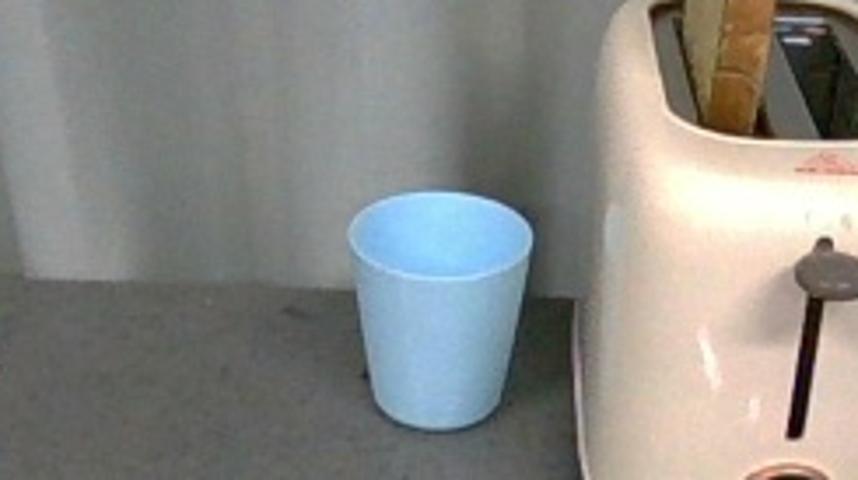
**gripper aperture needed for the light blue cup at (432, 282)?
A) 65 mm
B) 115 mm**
A

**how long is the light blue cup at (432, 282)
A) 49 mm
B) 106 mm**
B

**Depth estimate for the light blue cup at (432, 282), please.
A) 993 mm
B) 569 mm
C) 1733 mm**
B

